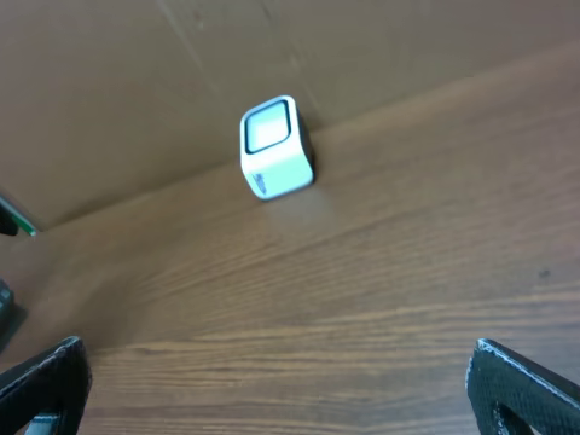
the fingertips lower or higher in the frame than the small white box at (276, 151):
lower
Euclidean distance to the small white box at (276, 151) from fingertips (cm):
43
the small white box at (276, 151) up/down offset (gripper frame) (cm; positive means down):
6
